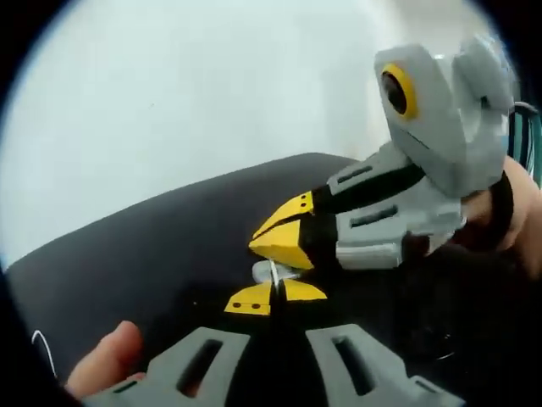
the desk at pixel (152, 246) observed depth: 153 mm.
more remote of the spot at pixel (367, 128) and the spot at pixel (369, 233): The spot at pixel (367, 128).
closest to lens, the spot at pixel (225, 283) or the spot at pixel (216, 220): The spot at pixel (225, 283).
measured depth of the spot at pixel (310, 58): 361 mm.
